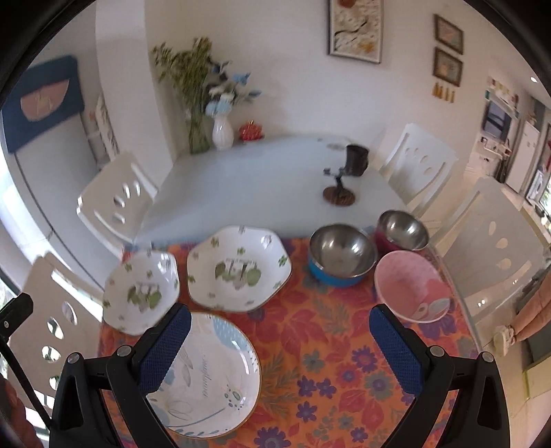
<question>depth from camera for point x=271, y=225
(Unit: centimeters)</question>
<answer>49.1</answer>
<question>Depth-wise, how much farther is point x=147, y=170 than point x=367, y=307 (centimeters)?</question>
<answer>42.5</answer>
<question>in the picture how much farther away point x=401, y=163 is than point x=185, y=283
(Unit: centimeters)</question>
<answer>43.7</answer>
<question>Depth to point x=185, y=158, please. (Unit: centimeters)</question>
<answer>81.2</answer>
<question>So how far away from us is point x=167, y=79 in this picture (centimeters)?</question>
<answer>56.3</answer>
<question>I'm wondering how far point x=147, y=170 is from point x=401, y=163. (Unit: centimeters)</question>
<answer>114.2</answer>
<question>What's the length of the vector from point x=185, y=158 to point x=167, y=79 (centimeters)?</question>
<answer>37.0</answer>
